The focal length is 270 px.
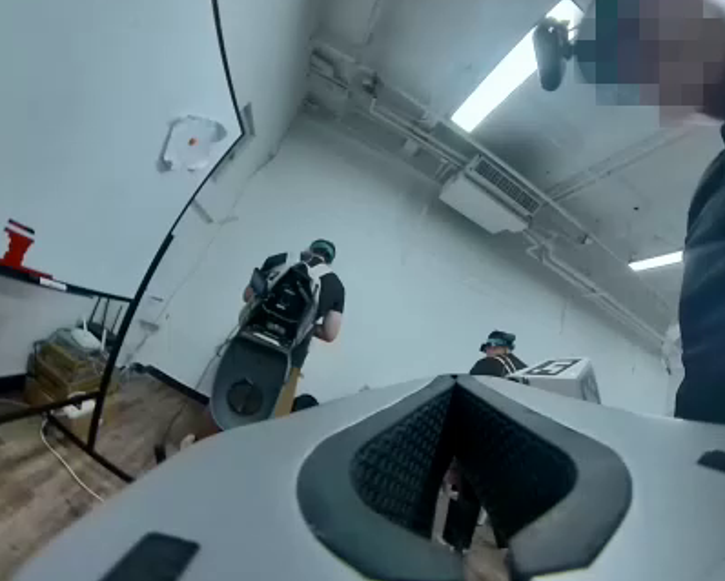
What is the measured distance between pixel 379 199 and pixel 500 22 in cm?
204.8

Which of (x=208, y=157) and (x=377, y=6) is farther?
(x=377, y=6)

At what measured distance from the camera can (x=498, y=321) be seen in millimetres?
2950

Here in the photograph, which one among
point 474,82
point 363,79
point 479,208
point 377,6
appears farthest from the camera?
point 479,208

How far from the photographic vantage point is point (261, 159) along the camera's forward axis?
8.769ft

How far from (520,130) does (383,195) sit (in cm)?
160.0

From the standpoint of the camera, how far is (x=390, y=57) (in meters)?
1.850

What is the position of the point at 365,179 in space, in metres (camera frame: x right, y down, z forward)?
(-0.011, -1.211, 2.922)

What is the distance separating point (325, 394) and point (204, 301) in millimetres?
1307

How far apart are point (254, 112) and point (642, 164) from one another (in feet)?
11.637

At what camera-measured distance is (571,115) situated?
5.114ft

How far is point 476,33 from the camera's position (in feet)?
4.351

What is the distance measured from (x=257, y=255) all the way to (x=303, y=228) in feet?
1.621

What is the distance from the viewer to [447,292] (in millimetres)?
2896

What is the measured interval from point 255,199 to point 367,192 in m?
1.134

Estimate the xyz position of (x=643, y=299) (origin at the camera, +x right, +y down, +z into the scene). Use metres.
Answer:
(4.297, 0.357, 2.899)

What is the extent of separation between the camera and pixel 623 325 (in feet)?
10.629

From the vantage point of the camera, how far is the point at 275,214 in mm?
2696

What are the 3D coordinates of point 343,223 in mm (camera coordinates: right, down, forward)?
(-209, -674, 2808)

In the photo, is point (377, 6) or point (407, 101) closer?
point (377, 6)

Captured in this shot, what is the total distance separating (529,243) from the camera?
286.7 centimetres

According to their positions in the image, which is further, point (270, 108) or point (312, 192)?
point (312, 192)

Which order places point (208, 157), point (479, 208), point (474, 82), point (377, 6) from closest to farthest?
point (208, 157) < point (377, 6) < point (474, 82) < point (479, 208)
